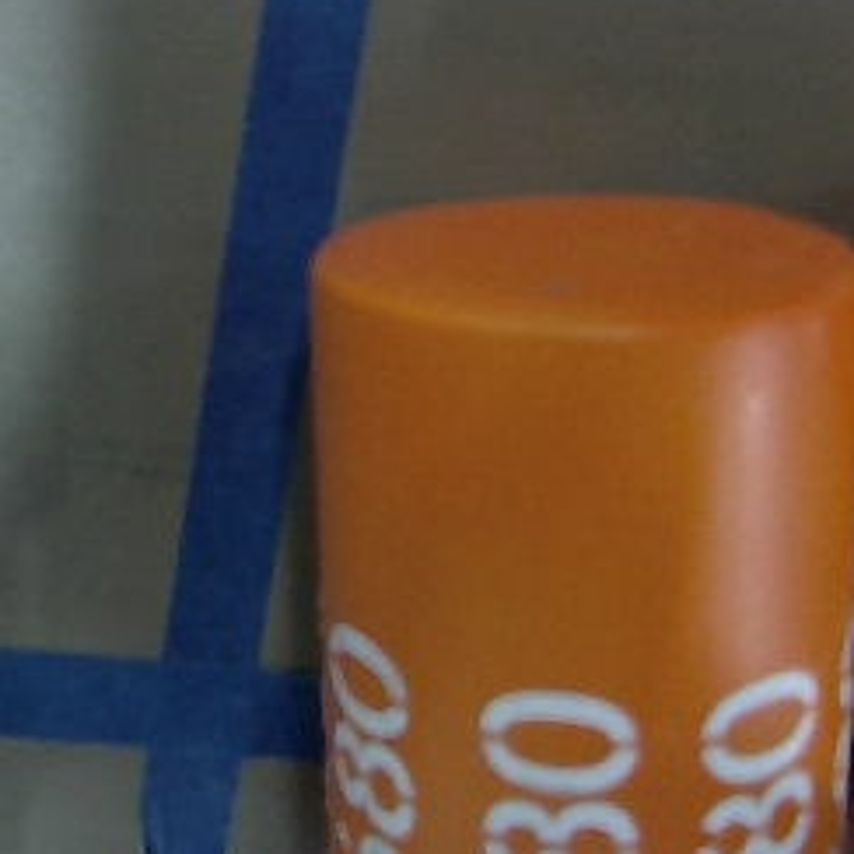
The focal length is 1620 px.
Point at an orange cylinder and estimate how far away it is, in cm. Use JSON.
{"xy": [593, 400], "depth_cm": 12.0}
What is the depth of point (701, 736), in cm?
12.6
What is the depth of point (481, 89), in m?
0.157
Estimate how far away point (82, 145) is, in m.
0.153
